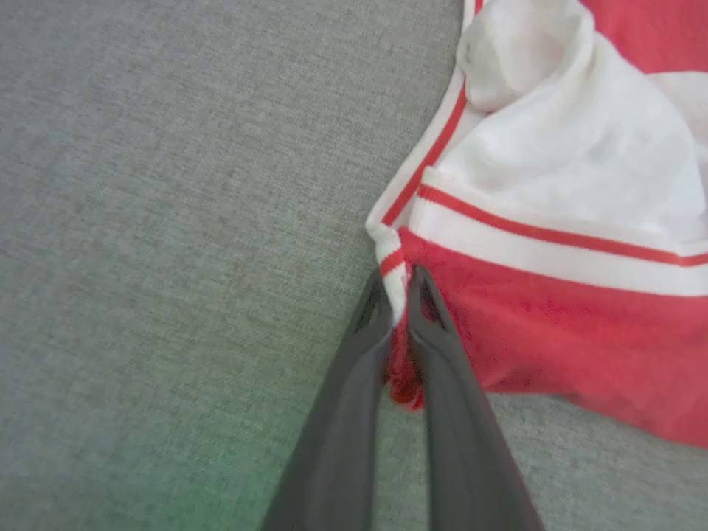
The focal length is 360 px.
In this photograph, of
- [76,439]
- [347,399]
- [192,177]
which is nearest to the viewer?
[347,399]

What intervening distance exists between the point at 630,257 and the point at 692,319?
0.106 feet

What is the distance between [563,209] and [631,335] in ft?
0.156

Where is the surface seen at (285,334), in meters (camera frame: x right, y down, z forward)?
(-0.019, 0.019, 0.105)

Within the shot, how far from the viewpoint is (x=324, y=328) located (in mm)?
106

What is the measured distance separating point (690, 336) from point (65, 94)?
0.742 ft

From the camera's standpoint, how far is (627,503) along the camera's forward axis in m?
0.099

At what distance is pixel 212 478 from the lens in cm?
9.6

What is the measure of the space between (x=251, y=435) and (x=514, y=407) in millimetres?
76

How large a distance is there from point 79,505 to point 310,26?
16.6 centimetres

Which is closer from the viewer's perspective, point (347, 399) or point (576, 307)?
point (347, 399)

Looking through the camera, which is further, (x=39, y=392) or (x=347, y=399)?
(x=39, y=392)

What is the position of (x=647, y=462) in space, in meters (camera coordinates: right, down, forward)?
(0.089, 0.061, 0.102)

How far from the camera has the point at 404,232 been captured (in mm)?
112

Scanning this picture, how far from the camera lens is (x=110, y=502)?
0.305ft

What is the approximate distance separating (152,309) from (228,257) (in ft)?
0.080

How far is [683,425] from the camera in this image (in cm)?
10.5

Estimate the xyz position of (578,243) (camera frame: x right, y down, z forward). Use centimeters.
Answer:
(7.4, -0.7, 11.3)

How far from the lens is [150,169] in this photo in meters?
0.116

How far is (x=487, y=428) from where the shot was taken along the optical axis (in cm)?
6.0

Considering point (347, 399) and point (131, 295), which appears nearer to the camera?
point (347, 399)

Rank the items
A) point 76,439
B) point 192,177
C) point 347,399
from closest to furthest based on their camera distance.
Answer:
1. point 347,399
2. point 76,439
3. point 192,177

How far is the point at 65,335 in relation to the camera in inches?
4.03
